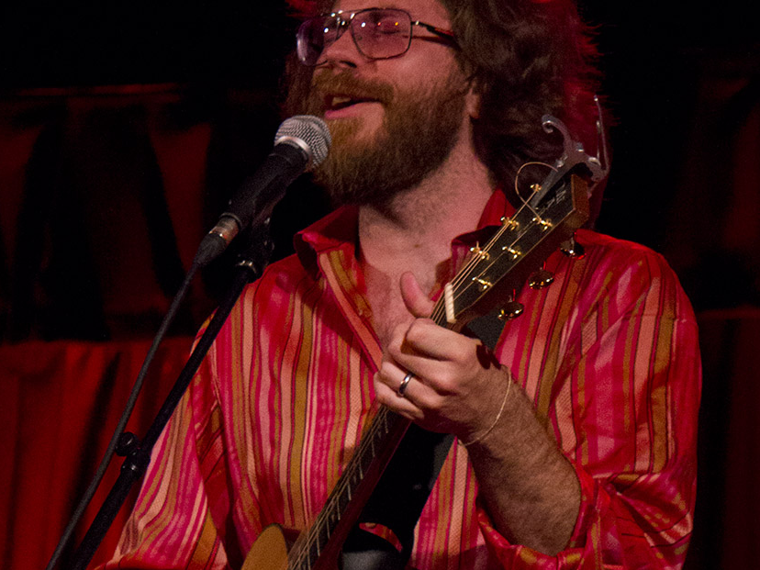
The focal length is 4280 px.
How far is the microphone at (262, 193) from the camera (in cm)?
381.2
